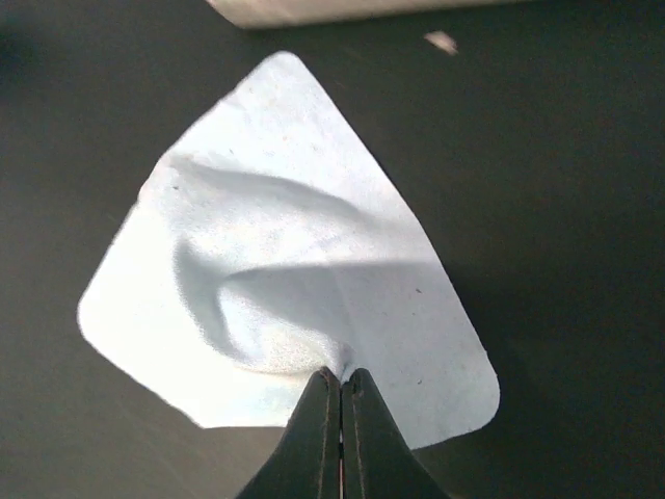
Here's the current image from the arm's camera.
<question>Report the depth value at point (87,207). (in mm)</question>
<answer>171 mm</answer>
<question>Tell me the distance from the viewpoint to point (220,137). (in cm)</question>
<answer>14.1 cm</answer>
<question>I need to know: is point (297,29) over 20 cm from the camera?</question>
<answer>no</answer>
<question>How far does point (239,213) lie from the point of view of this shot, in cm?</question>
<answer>12.8 cm</answer>
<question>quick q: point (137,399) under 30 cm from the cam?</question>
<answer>yes</answer>
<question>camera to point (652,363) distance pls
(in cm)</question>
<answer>9.7 cm</answer>
